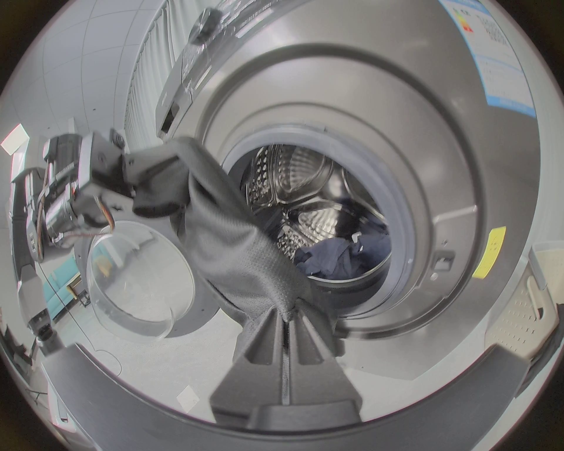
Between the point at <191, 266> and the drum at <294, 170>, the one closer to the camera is the point at <191, 266>.
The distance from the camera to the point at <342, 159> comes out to 11.9 centimeters.
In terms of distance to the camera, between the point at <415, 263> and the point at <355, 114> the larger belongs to the point at <415, 263>.
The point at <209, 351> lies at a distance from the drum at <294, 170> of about 81.3 centimeters.
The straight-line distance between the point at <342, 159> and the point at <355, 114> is 4.0 centimeters.
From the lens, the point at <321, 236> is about 55.0 centimeters away.
